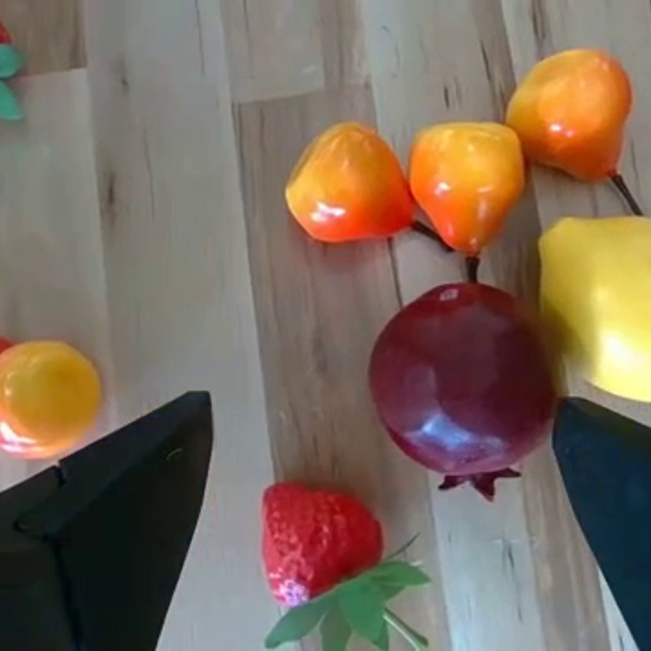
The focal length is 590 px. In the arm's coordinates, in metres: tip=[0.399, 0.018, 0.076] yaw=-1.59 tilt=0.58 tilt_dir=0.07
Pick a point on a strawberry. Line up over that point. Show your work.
Strawberry: at (317, 541)
Going straight down, the gripper lands at: (385, 439)
Error right in the image: about -0.017 m
Error up in the image: about -0.024 m
Image right, in the arm's axes = (cos(yaw), sin(yaw)) = (cos(-1.59), sin(-1.59)) = (-0.019, -1.000)
Image up, in the arm's axes = (-sin(yaw), cos(yaw)) = (1.000, -0.019)
Move = error right * image right + error up * image up = -0.017 * (-0.019, -1.000) + (-0.024) * (1.000, -0.019) = (-0.024, 0.017) m
Goal = tip + move = (0.399, 0.018) + (-0.024, 0.017) = (0.375, 0.035) m
Length of the move = sqrt((-0.024)^2 + 0.017^2) = 0.029 m
Lined up to begin with (within 0.02 m)? 0.029 >= 0.02, so no
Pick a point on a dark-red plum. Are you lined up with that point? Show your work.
Dark-red plum: at (462, 378)
Going straight down, the gripper lands at: (385, 439)
Error right in the image: about 0.017 m
Error up in the image: about 0.012 m
Image right, in the arm's axes = (cos(yaw), sin(yaw)) = (cos(-1.59), sin(-1.59)) = (-0.019, -1.000)
Image up, in the arm's axes = (-sin(yaw), cos(yaw)) = (1.000, -0.019)
Move = error right * image right + error up * image up = 0.017 * (-0.019, -1.000) + 0.012 * (1.000, -0.019) = (0.012, -0.017) m
Goal = tip + move = (0.399, 0.018) + (0.012, -0.017) = (0.411, 0.001) m
Length of the move = sqrt(0.012^2 + (-0.017)^2) = 0.021 m
Lined up (within 0.02 m)? 0.021 >= 0.02, so no
